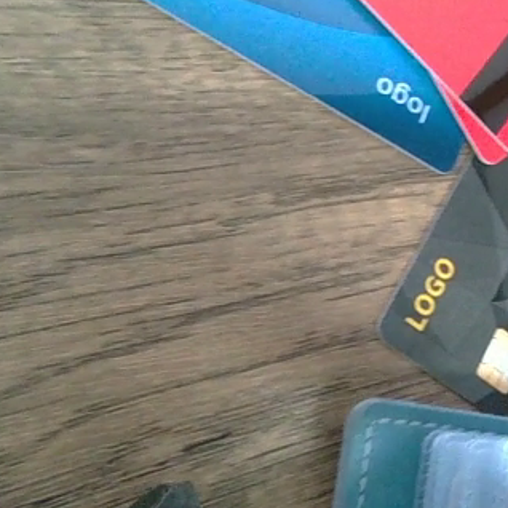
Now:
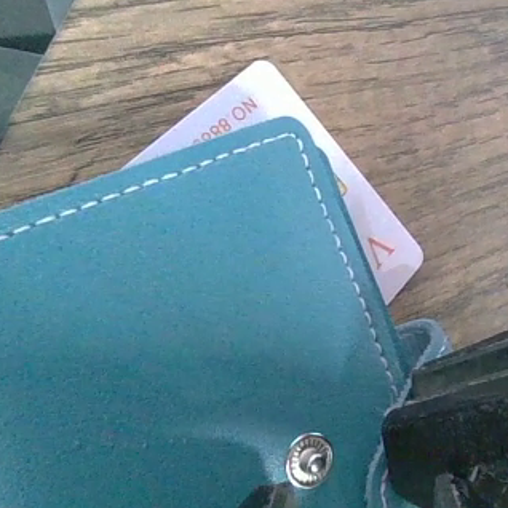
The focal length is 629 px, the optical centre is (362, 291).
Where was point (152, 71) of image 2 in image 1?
out of view
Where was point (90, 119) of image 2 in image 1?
out of view
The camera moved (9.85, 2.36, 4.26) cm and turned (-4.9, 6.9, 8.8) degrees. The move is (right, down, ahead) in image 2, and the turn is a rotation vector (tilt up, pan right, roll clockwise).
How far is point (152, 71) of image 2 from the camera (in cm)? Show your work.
Same point in image 1: out of view, so can't triangulate
Depth ≈ 11.3 cm
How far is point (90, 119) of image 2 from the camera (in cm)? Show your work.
Same point in image 1: out of view, so can't triangulate
Depth ≈ 10.7 cm
